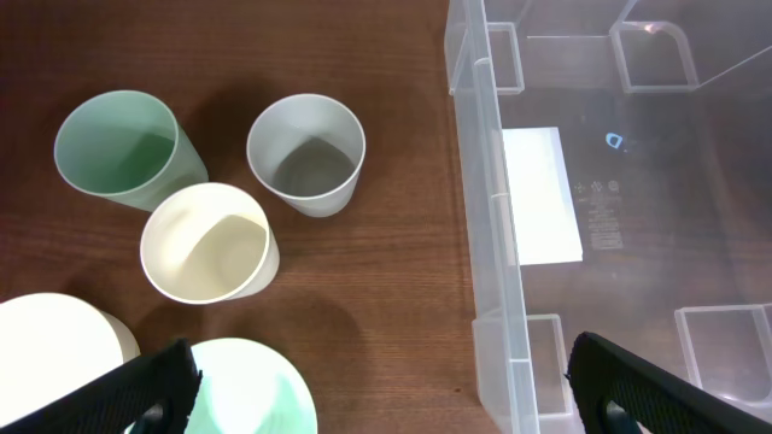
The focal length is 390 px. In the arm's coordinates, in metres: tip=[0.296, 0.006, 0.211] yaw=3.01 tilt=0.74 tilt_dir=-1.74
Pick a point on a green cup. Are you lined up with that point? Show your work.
Green cup: pixel (127, 158)
Where the gripper would land if lowered straight down: (376, 340)
Error right in the picture: about -0.200 m
Error up in the picture: about 0.136 m
Picture right, in the arm's axes = (cos(yaw), sin(yaw)) = (cos(3.01), sin(3.01)) = (-0.991, 0.131)
Picture up, in the arm's axes = (-sin(yaw), cos(yaw)) = (-0.131, -0.991)
Move = error right * picture right + error up * picture up = -0.200 * (-0.991, 0.131) + 0.136 * (-0.131, -0.991) = (0.180, -0.161) m
Target = tip + move = (0.296, 0.006) + (0.180, -0.161) = (0.476, -0.155) m
Distance to move = sqrt(0.180^2 + (-0.161)^2) = 0.241 m
Lined up (within 0.02 m)? 0.241 >= 0.02, so no
